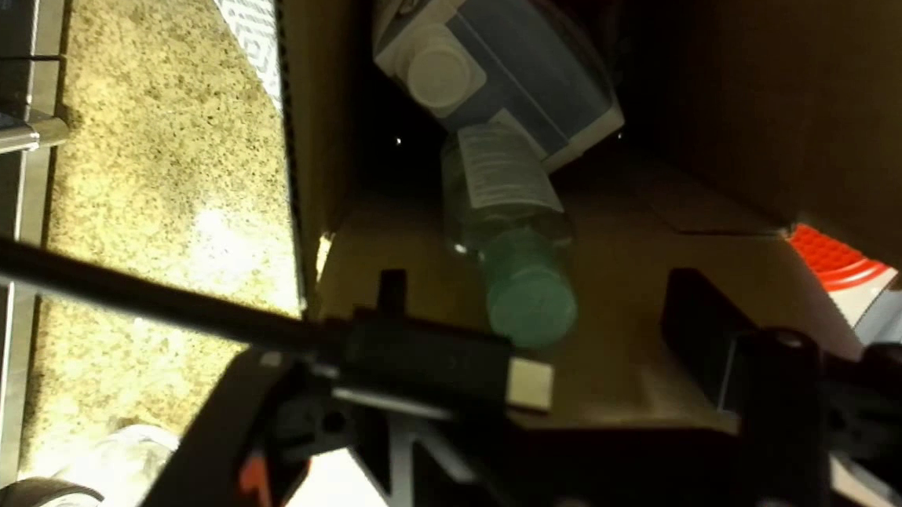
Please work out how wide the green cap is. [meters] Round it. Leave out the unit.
0.02
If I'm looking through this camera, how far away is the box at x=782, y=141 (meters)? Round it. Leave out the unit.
0.21
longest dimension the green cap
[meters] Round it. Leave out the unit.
0.03
